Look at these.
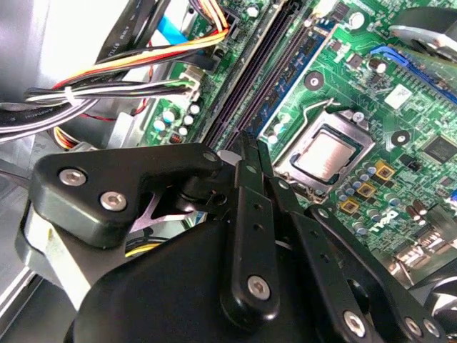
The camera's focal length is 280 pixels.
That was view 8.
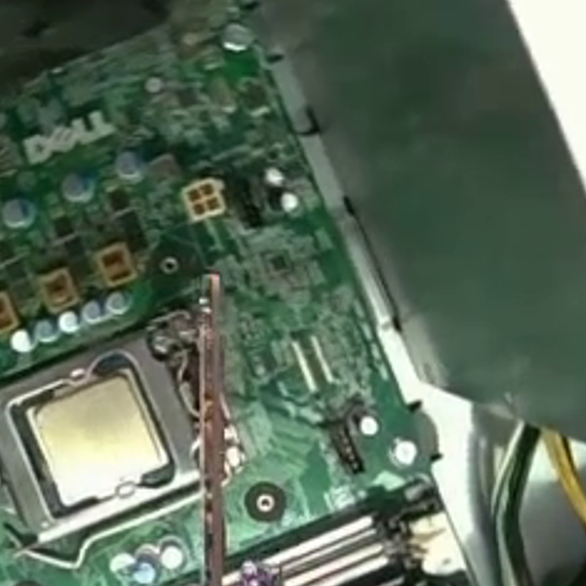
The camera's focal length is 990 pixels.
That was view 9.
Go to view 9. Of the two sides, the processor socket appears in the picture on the left.
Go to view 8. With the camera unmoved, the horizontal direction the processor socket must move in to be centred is left.
